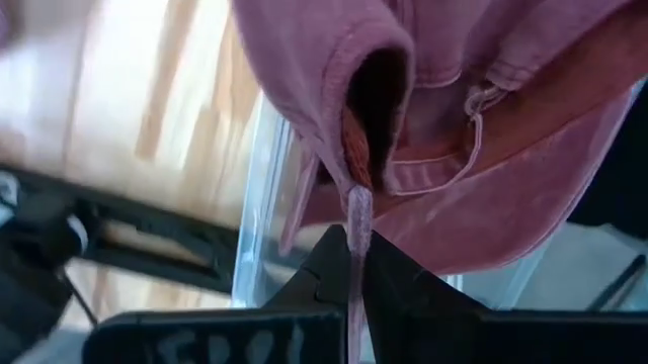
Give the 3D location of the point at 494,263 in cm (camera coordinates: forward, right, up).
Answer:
(18.8, 9.7, -4.5)

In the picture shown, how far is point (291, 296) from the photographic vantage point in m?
0.06

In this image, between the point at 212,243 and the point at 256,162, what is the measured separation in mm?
88

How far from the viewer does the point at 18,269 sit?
216mm

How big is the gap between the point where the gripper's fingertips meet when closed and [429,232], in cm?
9.1

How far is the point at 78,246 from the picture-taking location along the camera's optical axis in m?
0.30

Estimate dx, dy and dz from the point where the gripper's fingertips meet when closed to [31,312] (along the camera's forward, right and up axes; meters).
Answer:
(0.091, -0.193, -0.060)

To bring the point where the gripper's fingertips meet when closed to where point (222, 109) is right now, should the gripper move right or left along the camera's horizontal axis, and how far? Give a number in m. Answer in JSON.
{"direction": "left", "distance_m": 0.105}

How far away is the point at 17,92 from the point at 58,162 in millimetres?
63

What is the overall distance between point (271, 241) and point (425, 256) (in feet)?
0.65

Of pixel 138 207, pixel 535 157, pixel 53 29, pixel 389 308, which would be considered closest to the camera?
pixel 389 308

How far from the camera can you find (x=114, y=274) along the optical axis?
1.145 ft

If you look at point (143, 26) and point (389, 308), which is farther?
point (143, 26)

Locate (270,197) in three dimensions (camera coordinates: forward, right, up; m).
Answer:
(0.338, -0.057, -0.013)

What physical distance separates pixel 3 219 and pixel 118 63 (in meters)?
0.15

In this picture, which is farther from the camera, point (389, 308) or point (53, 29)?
point (53, 29)

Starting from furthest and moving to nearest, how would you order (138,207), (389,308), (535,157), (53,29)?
(138,207) > (53,29) > (535,157) > (389,308)

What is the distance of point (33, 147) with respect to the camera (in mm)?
286

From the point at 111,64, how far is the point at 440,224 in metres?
0.28

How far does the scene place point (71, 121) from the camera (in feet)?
0.93

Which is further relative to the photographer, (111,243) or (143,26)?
(111,243)

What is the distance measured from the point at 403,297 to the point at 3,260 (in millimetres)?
268

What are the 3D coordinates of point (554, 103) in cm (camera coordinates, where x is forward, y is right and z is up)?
(16.0, 11.2, 4.0)

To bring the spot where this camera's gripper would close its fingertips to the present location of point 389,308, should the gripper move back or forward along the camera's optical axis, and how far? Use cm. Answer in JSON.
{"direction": "back", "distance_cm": 3.9}

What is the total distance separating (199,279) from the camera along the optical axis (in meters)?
0.34

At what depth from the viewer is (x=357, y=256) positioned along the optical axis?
0.300 feet

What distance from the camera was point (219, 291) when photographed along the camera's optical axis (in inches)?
13.55
